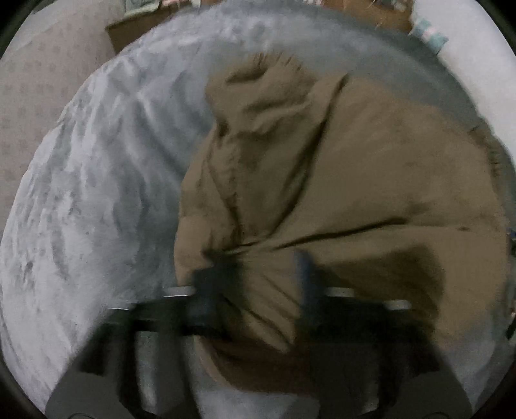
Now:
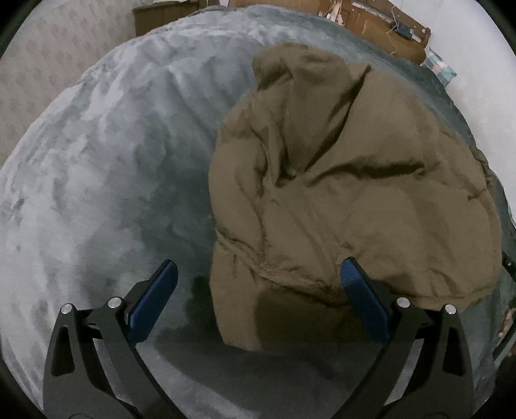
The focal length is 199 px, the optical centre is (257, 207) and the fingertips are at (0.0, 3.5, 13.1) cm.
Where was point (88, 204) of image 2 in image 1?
[85, 270]
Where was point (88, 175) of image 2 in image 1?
[79, 240]
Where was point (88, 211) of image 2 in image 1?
[87, 277]
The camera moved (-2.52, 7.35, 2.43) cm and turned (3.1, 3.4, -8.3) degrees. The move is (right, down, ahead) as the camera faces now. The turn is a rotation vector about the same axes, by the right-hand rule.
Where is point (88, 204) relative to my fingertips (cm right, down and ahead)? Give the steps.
Match in image 1: (85, 270)
Lens distortion: too large to triangulate
Depth by eye ≈ 14.5 cm
Right of the camera ≈ -16.8 cm
Down from the camera ≈ -0.4 cm
From the fingertips = (right, down, depth) - fingertips = (-16.8, -0.4, 14.5) - (0.0, 3.5, 13.1) = (-16.8, -3.9, 1.4) cm
Would closing now pinch that exact spot? no
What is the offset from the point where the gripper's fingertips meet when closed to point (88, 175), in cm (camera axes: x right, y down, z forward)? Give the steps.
Match in image 1: (79, 240)
Lens distortion: too large to triangulate
Depth by eye ≈ 15.9 cm
Right of the camera ≈ -18.8 cm
Down from the camera ≈ -3.6 cm
From the fingertips = (right, down, depth) - fingertips = (-18.8, -3.6, 15.9) - (0.0, 3.5, 13.1) = (-18.8, -7.1, 2.8) cm
Would closing now pinch that exact spot? no
